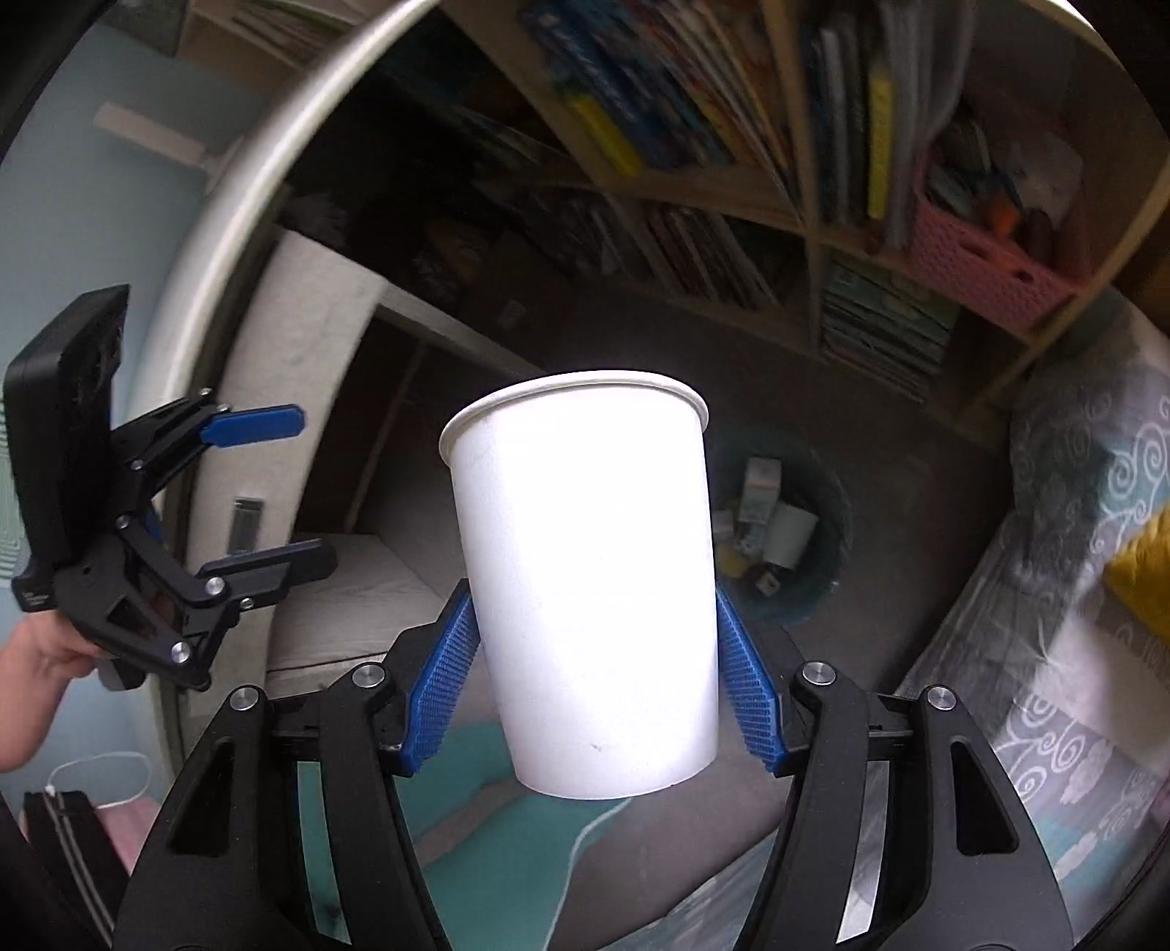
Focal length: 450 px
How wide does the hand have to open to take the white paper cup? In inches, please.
About 2.2 inches.
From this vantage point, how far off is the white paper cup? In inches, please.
About 3.4 inches.
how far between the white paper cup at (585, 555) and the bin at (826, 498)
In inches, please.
About 20.4 inches.
